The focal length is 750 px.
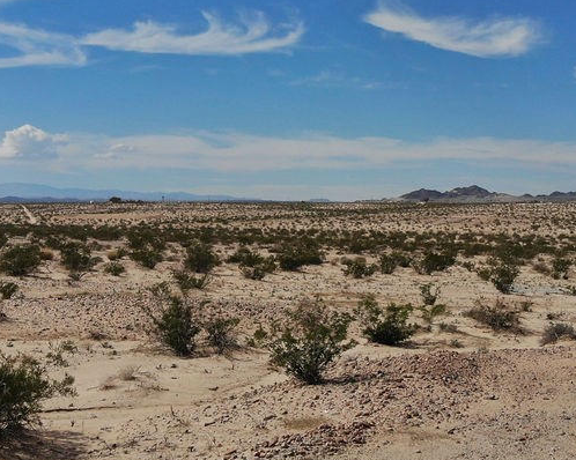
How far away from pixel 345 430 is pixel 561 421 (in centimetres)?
268

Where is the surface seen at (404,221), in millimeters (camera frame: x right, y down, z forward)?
(11456, -879, 73388)

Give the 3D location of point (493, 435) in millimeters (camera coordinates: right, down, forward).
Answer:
(2416, 2393, 8954)

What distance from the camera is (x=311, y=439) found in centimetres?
885

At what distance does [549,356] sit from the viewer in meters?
13.0

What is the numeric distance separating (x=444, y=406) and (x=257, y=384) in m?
3.66

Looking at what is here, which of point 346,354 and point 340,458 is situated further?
point 346,354

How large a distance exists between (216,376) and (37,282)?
14.0 metres

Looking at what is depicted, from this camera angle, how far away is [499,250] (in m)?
38.2

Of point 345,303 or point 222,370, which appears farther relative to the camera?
point 345,303

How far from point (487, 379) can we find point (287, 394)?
2.95m

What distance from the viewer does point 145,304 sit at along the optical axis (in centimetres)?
1938

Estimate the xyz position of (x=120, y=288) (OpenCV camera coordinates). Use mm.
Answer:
(-5275, 1812, 24455)

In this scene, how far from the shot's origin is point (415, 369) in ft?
38.6

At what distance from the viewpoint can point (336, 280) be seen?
27858 mm

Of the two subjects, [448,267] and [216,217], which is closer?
[448,267]

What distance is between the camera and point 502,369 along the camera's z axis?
11.8 m

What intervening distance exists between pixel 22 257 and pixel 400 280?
45.9ft

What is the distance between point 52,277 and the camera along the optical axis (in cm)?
2684

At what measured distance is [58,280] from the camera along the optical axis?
26.2 metres

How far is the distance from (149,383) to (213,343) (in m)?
2.97

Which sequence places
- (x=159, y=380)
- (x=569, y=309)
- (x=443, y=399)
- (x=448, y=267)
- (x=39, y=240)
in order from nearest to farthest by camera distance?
(x=443, y=399) → (x=159, y=380) → (x=569, y=309) → (x=448, y=267) → (x=39, y=240)

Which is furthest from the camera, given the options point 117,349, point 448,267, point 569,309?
point 448,267
